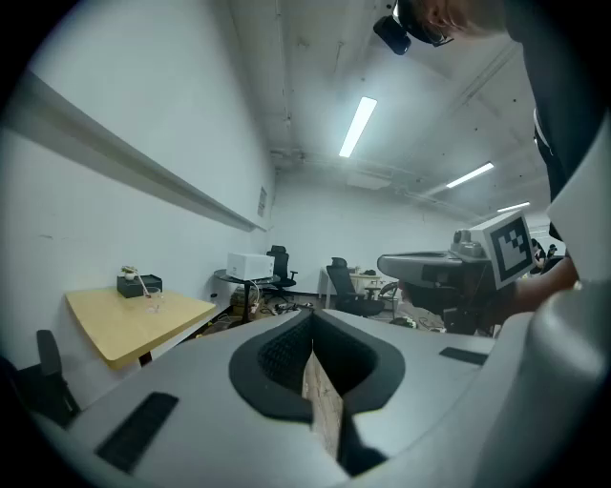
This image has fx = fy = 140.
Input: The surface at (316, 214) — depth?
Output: 3.38 m
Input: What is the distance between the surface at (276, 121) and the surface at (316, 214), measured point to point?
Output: 2.10 m
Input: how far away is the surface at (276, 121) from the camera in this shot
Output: 1.87 m
